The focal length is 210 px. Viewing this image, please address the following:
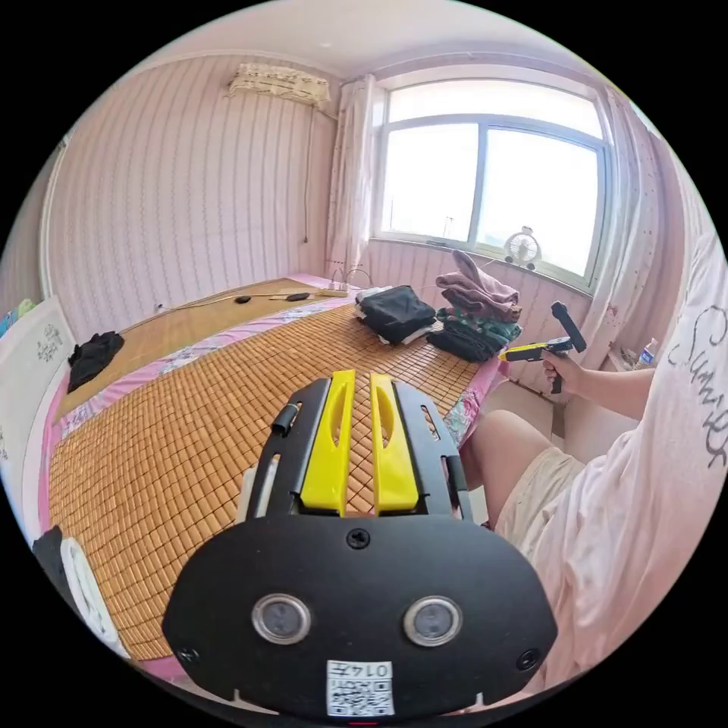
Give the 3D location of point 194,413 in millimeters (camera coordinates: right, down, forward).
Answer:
(-439, 107, 432)

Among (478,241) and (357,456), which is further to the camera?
(478,241)

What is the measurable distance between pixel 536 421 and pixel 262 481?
1581mm

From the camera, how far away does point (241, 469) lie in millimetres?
341

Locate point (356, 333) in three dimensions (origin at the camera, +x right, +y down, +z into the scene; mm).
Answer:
(-41, -151, 828)

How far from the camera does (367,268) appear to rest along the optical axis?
1.841m

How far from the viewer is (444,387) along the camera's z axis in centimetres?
58.3

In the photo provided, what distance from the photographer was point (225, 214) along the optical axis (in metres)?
1.088

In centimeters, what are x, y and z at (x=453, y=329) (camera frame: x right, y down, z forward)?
(32.0, -15.6, 74.4)

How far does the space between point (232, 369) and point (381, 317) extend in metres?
0.531

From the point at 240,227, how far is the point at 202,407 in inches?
59.67

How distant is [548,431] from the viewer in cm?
103.0

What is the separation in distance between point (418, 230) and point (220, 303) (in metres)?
1.635

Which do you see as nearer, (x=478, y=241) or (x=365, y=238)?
(x=478, y=241)

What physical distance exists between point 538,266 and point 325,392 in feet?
5.239

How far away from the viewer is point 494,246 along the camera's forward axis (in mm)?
1224

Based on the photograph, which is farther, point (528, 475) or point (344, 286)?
point (344, 286)

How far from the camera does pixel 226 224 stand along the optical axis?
1.135 m

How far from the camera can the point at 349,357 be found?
683mm

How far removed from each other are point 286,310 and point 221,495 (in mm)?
918

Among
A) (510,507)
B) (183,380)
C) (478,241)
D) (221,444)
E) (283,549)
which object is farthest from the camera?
(478,241)

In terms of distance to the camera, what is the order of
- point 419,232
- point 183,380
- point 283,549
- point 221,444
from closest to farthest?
point 283,549 → point 221,444 → point 183,380 → point 419,232

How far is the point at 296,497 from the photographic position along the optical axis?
0.060m
